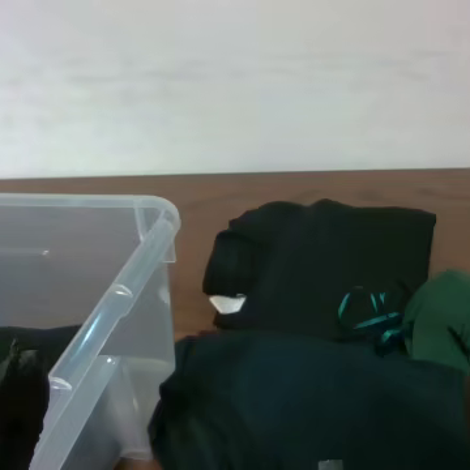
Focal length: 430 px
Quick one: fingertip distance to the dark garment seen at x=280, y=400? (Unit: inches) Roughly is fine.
6

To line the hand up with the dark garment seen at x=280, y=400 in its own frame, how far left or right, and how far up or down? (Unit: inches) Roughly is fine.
1 right, 5 down

